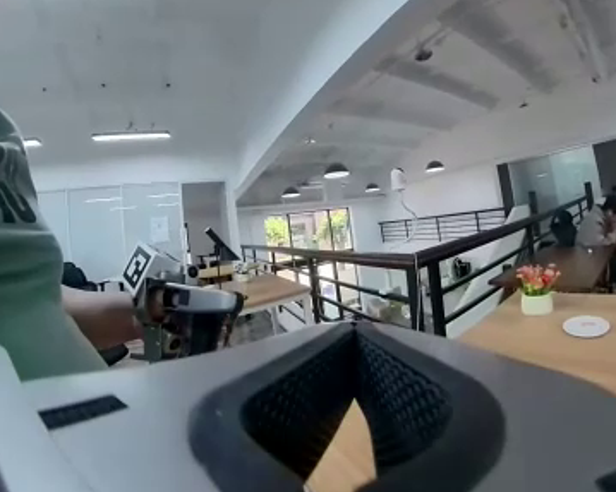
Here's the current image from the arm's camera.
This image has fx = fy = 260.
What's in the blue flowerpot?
The flowerpot is actually pale cream or white, and it holds reddish-pink flowers with green leaves.
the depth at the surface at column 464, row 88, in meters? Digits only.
4.2
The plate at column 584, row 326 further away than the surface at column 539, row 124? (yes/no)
No
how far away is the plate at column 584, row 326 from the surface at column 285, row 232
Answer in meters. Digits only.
7.7
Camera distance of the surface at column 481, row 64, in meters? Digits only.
3.3
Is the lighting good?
Yes, the room is bright, with daylight from the windows and a lit ceiling light.
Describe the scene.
A gripper with dark textured fingers is in the foreground of a bright, white-walled room with wooden tables and black railings. On the left, a person in a green shirt has an arm beside a device with a black-and-white marker, and on the right a table holds a pot of flowers and a white plate. Windows and hanging lamps are visible in the background.
